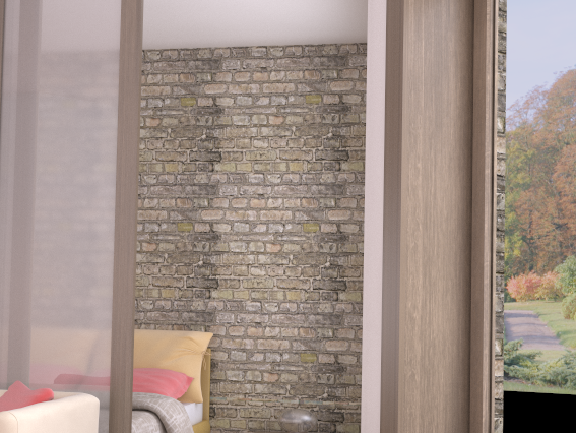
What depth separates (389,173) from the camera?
387cm

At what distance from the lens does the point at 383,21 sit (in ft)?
13.3

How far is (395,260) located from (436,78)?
81 centimetres

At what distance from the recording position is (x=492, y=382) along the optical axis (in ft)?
12.5

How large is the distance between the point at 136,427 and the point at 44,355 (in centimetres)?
102

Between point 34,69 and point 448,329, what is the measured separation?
2319 millimetres

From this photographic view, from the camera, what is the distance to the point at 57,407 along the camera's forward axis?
3.50 meters

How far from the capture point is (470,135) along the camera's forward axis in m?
4.03

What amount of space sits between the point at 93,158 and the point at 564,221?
2.15 metres

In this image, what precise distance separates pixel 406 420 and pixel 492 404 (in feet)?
1.25

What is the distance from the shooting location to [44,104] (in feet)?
14.3

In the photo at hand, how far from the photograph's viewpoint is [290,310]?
22.7 ft

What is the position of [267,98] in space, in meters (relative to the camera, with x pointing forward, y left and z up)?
(7.13, 0.16, 0.92)

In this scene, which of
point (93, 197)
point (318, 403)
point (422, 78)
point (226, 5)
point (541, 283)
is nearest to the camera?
point (541, 283)

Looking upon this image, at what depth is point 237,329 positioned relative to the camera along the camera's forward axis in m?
6.95

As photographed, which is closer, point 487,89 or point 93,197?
point 487,89

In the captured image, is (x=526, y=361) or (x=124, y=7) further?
(x=124, y=7)

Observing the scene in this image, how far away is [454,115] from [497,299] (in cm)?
82

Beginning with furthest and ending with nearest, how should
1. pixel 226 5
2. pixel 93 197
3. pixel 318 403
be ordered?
pixel 318 403, pixel 226 5, pixel 93 197

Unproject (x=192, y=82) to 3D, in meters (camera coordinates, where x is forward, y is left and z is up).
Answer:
(7.23, 0.76, 1.06)

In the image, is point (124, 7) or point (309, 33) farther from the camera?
point (309, 33)

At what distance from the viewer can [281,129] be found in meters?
7.08

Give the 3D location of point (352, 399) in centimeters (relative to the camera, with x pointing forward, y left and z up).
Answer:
(677, -49, -139)
